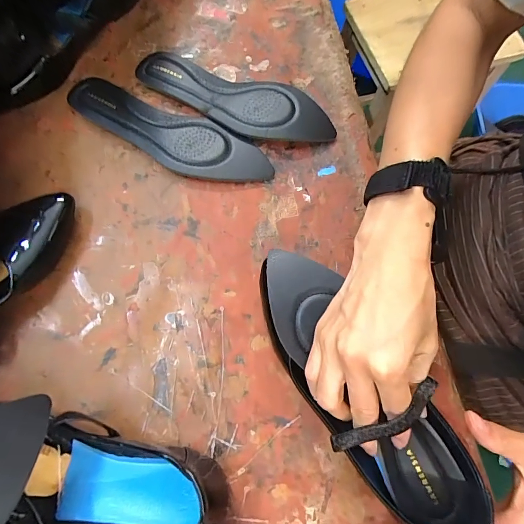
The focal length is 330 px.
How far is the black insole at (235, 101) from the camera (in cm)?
37.5
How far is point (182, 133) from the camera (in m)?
0.358
